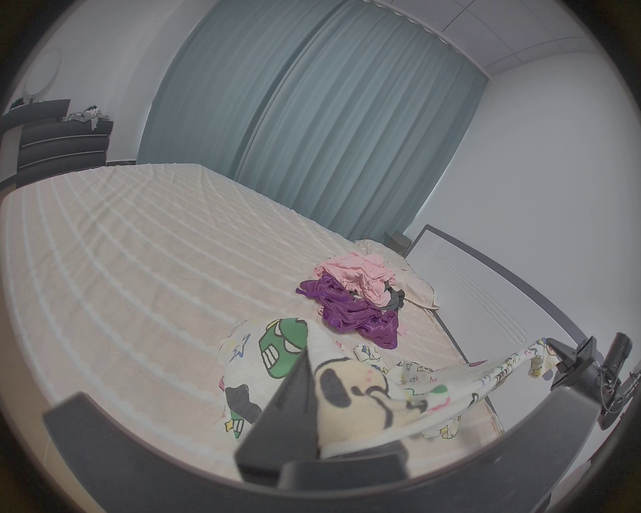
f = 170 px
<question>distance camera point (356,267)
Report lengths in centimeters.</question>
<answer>64.4cm</answer>
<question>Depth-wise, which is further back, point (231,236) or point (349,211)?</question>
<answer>Point (349,211)</answer>
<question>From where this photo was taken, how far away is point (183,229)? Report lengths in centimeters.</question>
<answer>45.4cm</answer>
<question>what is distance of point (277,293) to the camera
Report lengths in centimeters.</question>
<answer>45.5cm</answer>
